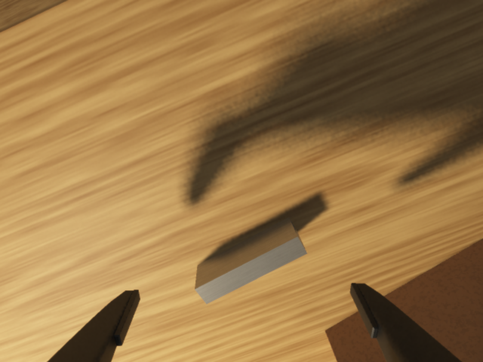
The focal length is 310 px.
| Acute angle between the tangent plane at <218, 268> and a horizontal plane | 90 degrees |
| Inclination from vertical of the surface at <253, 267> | 90 degrees |
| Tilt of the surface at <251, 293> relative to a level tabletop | 0 degrees |
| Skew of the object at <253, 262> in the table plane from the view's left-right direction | 30 degrees |
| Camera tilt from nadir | 22 degrees |
